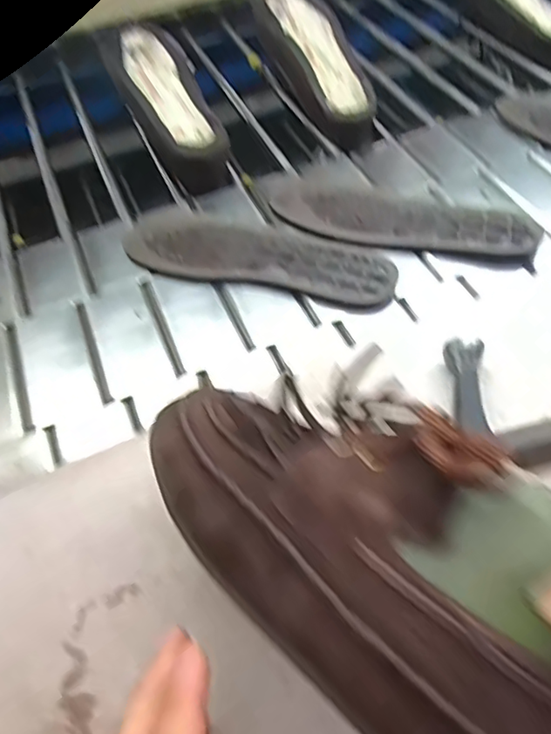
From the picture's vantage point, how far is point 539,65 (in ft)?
2.582

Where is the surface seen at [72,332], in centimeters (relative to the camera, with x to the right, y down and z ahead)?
(-18.2, -3.1, 52.5)

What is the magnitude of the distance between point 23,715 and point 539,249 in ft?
1.833

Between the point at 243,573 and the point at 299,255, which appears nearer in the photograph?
the point at 243,573

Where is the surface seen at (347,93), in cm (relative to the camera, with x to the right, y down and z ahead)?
(8.5, -32.2, 68.8)

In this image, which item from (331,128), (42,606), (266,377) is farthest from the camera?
(331,128)

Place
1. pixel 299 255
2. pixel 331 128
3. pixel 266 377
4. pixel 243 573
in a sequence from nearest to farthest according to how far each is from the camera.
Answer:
pixel 243 573, pixel 266 377, pixel 299 255, pixel 331 128

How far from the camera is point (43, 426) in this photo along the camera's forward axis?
1.538 feet

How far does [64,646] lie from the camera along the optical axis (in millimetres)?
311

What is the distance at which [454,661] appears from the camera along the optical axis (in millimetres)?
182

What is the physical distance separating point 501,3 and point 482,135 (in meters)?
0.267

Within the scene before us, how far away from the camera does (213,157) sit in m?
0.620

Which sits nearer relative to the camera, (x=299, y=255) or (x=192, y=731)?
(x=192, y=731)

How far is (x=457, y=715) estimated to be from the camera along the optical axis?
173 mm

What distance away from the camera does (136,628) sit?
1.038 ft

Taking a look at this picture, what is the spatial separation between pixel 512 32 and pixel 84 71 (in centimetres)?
61.7

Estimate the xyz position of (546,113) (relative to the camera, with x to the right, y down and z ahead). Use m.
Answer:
(0.321, -0.300, 0.693)

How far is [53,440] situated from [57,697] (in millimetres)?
207

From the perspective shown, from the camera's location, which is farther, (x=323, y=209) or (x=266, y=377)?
(x=323, y=209)

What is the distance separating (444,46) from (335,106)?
0.266 meters

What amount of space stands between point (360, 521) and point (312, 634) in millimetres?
41

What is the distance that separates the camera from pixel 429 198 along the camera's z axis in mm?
619

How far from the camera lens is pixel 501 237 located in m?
0.560
